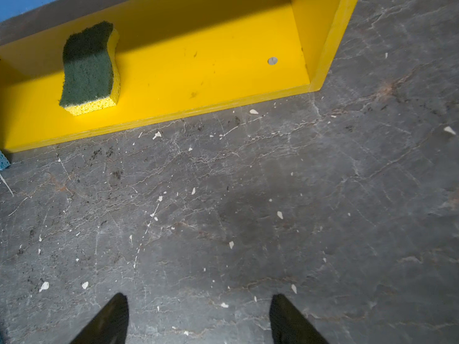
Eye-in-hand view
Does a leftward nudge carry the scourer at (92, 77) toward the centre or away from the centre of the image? away from the centre
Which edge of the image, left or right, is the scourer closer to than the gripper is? left
